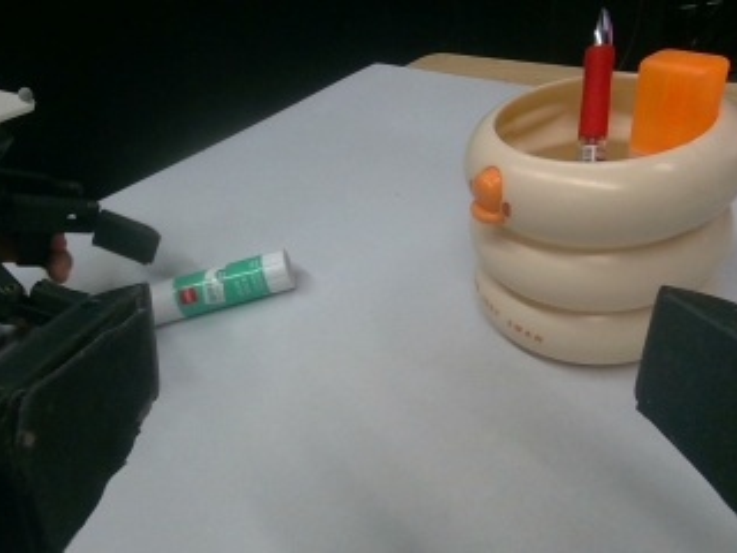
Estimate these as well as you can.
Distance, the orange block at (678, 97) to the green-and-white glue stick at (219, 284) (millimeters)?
Straight line: 239 mm.
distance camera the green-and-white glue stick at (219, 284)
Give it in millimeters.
Estimated at 297 mm.
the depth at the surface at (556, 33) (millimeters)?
Depth: 1426 mm.
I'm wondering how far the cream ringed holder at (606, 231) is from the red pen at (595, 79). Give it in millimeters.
About 80 mm.
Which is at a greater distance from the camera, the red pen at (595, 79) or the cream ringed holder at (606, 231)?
Probably the red pen.
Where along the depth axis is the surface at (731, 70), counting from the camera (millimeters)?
Close to 1709 mm.
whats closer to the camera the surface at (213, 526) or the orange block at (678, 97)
The orange block at (678, 97) is closer to the camera.
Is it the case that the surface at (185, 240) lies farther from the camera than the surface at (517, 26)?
no
